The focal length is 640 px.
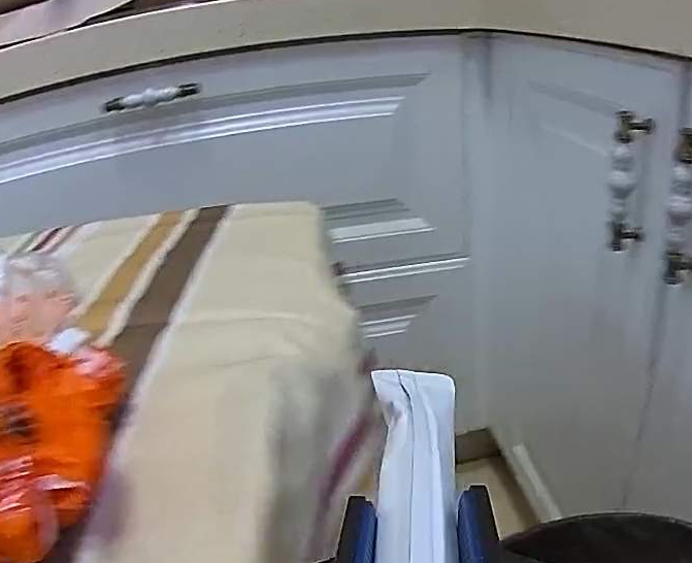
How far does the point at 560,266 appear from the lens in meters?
0.66

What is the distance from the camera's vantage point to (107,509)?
19.8 cm

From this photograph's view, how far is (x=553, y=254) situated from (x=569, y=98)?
0.592 feet

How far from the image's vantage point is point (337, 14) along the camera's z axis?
70.3 cm

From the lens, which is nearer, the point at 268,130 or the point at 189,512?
the point at 189,512

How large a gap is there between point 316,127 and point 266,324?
1.669 ft

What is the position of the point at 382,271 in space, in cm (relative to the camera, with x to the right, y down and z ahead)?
(4.9, -1.4, 87.2)

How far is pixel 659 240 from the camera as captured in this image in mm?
461

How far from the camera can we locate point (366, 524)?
0.11 meters

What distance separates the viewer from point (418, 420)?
0.486 feet

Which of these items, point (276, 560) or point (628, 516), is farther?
point (628, 516)

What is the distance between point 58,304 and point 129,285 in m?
0.06

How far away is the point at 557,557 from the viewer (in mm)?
378

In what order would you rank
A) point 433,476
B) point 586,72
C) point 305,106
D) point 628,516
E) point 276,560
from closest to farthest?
point 433,476 < point 276,560 < point 628,516 < point 586,72 < point 305,106

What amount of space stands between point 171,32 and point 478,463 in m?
0.82

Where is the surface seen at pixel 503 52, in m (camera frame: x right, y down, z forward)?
(0.183, -0.282, 0.716)

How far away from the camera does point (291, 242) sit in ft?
1.38

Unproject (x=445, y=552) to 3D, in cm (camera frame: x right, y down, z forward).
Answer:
(1.7, 4.9, 10.6)

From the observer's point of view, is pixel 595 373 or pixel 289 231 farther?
pixel 595 373

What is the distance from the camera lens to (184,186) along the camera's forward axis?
77.1 cm

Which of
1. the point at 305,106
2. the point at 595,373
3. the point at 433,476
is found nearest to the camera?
the point at 433,476

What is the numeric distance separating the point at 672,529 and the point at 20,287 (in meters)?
0.44

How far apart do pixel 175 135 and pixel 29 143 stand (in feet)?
0.63
